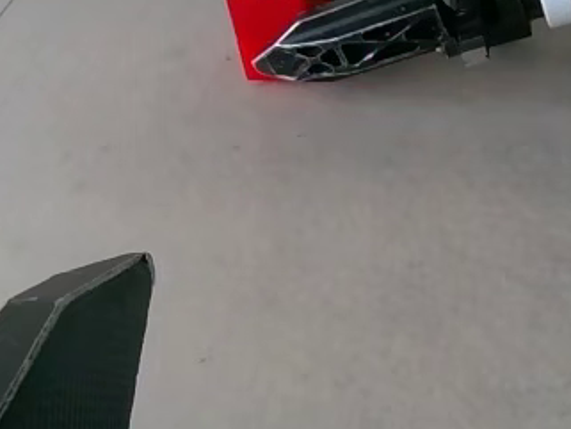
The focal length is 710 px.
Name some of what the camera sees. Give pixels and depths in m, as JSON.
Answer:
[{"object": "red cube", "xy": [273, 2], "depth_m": 0.253}]

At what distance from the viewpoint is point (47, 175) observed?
27.0 cm

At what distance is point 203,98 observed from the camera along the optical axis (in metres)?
0.280

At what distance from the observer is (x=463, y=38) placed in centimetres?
23.2

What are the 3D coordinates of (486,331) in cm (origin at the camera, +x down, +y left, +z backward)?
(3.4, -5.8, -19.7)

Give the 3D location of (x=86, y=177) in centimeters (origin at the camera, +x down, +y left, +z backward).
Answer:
(-1.4, 7.3, -26.5)

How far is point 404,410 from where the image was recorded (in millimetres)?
188

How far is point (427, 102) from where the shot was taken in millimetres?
257

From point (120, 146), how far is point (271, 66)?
6.5cm

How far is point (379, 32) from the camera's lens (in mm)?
240

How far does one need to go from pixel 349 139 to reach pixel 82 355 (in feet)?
0.605

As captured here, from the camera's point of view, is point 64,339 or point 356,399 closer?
point 64,339

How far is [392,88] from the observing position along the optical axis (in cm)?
26.6

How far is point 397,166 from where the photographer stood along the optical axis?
24.1 cm

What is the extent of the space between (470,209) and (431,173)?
0.78 inches

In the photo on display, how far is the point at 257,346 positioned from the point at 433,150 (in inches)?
3.62

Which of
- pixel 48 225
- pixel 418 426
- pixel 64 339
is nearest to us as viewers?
pixel 64 339

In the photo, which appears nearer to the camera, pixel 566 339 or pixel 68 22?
pixel 566 339
